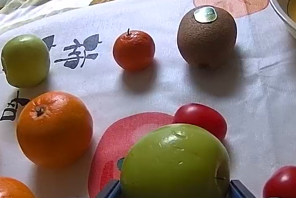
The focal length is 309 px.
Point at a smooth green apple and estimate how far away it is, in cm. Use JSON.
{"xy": [175, 177], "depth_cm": 11.8}
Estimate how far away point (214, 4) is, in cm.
31.2
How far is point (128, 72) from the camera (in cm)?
27.2
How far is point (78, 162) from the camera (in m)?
0.22
